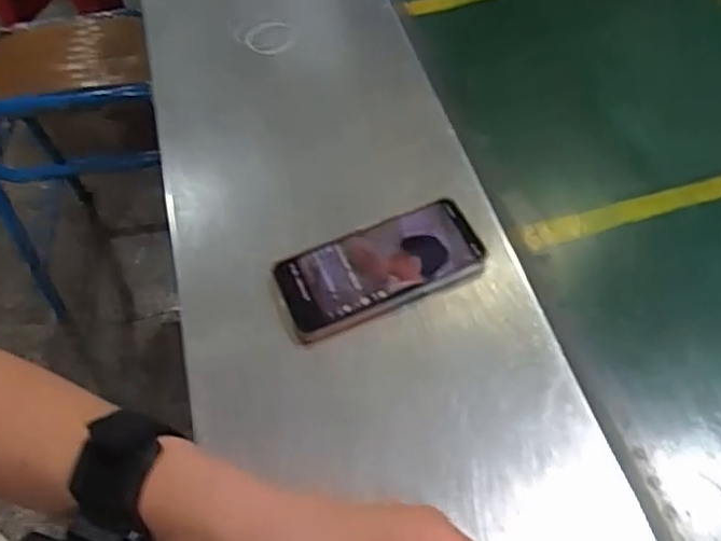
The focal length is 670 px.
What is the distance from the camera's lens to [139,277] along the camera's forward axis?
4.566 ft

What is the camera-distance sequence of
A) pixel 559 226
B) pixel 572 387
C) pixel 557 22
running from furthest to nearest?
pixel 557 22, pixel 559 226, pixel 572 387

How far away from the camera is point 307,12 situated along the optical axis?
881mm

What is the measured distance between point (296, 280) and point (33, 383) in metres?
0.227

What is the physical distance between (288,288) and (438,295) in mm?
118

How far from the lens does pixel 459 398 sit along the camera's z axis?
486mm

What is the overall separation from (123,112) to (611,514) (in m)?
0.908

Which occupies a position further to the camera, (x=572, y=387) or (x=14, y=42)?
(x=14, y=42)

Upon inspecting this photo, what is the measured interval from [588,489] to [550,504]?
27mm

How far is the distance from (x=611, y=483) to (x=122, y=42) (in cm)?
98.4

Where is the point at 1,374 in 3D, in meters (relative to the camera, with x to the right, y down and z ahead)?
(-0.178, 0.052, 0.338)

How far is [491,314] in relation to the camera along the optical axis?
19.29 inches

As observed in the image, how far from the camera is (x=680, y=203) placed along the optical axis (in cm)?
58.4

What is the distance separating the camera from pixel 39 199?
1526 mm

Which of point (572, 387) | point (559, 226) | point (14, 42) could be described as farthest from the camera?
point (14, 42)

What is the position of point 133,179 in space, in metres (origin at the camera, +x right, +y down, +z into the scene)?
(-0.475, -0.190, 1.415)

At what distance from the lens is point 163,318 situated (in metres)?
1.346

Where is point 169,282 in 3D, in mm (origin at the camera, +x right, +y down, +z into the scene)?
(-383, 25, 1358)

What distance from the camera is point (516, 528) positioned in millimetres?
431

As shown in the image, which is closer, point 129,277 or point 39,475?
point 39,475

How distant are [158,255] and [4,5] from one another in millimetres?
790

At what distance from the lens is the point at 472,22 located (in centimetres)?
78.5
